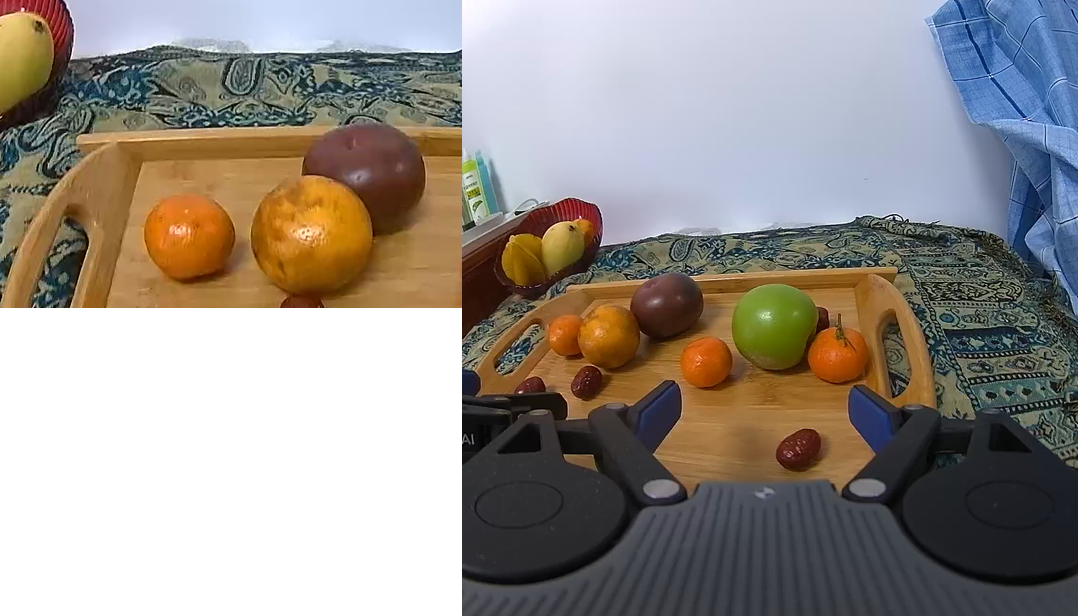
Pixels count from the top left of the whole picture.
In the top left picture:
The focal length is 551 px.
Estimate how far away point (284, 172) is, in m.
0.330
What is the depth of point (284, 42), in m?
0.641
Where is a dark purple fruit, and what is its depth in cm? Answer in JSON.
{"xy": [364, 175], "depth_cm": 26.7}
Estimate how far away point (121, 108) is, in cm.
43.2
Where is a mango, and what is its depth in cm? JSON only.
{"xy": [8, 65], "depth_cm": 37.1}
